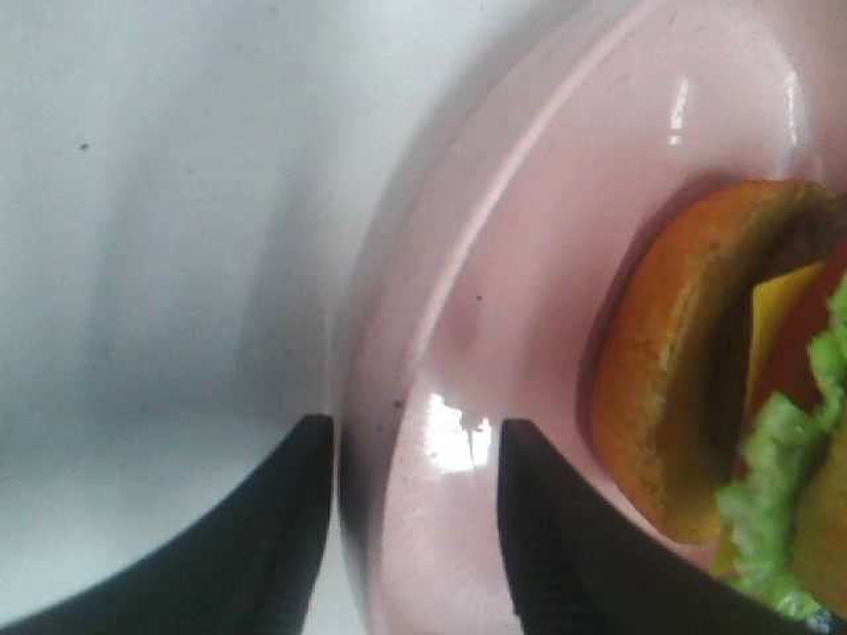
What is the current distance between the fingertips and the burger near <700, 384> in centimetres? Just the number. 7.6
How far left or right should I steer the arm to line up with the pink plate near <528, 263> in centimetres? 2.3 right
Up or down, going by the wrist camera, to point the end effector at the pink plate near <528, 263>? up
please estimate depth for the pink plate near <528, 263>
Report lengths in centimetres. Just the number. 14.4
